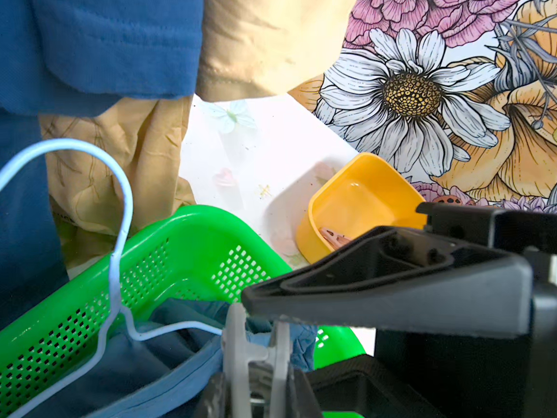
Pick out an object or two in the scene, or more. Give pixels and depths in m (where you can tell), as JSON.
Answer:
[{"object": "navy t-shirt", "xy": [88, 410]}, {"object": "green basket", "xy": [7, 368], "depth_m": 0.216}]

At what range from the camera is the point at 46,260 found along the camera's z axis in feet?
0.911

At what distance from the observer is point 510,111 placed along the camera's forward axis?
1.896 feet

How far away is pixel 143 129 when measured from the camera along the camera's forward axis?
0.214m

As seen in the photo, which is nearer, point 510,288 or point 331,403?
point 510,288

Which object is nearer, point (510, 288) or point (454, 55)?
point (510, 288)

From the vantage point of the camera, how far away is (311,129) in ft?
2.190

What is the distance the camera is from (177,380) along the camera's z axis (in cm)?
23.9

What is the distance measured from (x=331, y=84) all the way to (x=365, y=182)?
230mm

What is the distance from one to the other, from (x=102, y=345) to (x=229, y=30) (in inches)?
9.76

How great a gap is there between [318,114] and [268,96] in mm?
622

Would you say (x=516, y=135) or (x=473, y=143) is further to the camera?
(x=473, y=143)

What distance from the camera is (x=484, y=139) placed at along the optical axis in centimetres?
61.9

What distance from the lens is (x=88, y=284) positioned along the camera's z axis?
25.1 centimetres

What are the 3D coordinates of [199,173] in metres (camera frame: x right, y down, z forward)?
(-0.121, -0.051, 0.483)

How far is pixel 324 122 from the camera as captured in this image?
0.758 meters

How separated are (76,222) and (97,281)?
5.6 cm

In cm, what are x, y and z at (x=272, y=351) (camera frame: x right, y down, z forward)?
(-0.2, 3.9, 9.4)
